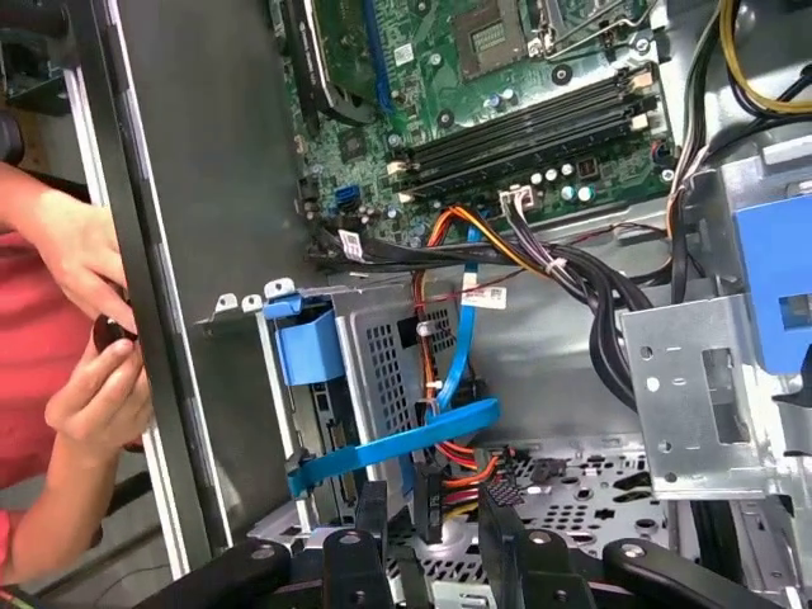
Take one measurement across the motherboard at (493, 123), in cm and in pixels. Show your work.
Real size: about 25.4 cm
Edge pixels: (294, 123), (666, 123)
Apparent size = 666 - 294 = 372 px
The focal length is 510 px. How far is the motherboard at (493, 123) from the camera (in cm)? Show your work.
Depth = focal length * real size / apparent size = 510 * 25.4 / 372 = 34.8 cm
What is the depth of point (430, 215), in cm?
34.0
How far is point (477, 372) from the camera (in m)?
0.356
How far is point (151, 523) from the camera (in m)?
1.375
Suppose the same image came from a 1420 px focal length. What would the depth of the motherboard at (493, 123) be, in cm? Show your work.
Depth = focal length * real size / apparent size = 1420 * 25.4 / 372 = 97.0 cm
